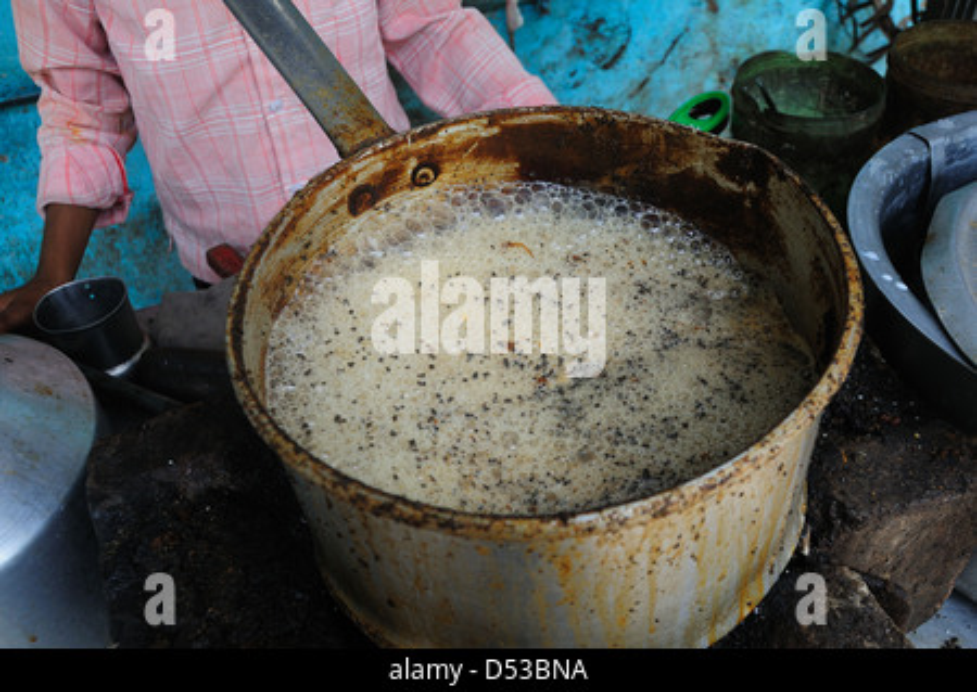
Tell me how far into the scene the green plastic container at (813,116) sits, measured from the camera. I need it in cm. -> approx. 103.7 centimeters
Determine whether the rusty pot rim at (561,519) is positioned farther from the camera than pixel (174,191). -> no
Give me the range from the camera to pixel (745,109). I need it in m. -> approx. 1.006 meters
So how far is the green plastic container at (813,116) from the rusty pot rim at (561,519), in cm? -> approx. 71.1 centimeters
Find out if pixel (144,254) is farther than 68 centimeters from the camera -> yes
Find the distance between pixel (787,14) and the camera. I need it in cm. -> approx. 116.9 centimeters
